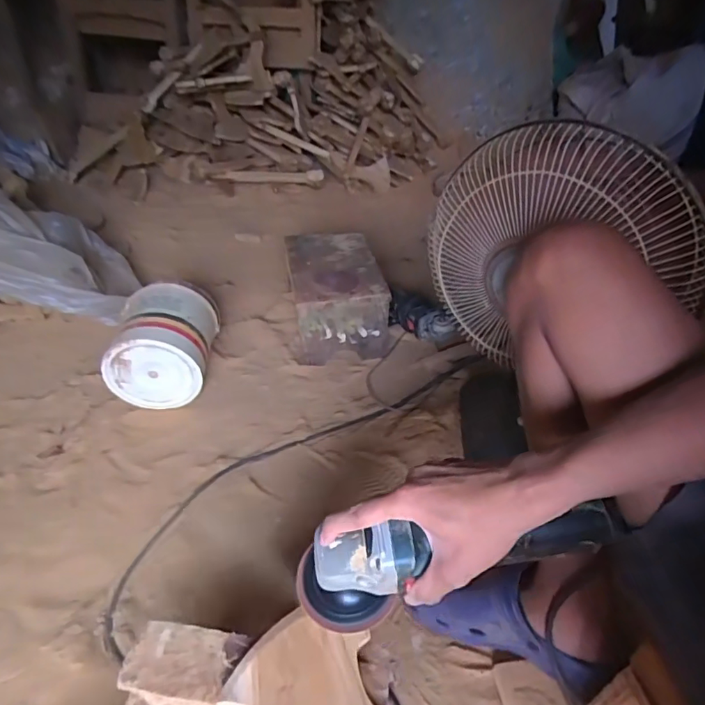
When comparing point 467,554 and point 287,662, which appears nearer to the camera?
point 467,554

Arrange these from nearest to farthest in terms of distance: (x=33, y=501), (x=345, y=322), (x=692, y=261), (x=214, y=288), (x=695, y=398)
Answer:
(x=695, y=398)
(x=692, y=261)
(x=33, y=501)
(x=345, y=322)
(x=214, y=288)

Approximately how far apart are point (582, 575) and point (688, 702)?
15.5cm

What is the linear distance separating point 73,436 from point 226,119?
1162mm

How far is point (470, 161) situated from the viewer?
2.113 feet

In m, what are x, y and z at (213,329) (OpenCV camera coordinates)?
(-0.298, -0.050, 1.056)

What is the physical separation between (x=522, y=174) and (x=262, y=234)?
110.6 cm

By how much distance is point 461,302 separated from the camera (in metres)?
0.71

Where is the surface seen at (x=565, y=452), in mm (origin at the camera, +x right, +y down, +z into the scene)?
(163, 76, 376)

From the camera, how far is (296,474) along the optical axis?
2.747ft

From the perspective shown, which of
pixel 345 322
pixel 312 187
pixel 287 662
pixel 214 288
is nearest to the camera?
pixel 287 662

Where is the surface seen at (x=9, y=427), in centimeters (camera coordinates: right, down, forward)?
(-62.7, 13.7, 89.9)

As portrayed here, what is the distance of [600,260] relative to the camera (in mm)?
455

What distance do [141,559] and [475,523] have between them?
54.5 centimetres

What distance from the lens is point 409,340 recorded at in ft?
3.78

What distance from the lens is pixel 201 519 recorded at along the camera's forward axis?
0.76m

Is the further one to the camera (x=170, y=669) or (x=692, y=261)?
(x=692, y=261)

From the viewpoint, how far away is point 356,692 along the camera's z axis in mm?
417

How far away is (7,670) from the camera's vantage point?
58.3 cm

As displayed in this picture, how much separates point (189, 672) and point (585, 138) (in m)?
0.66

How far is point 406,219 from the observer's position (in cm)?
178.1

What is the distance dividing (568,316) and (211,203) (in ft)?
4.59

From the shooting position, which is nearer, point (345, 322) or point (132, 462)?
point (132, 462)
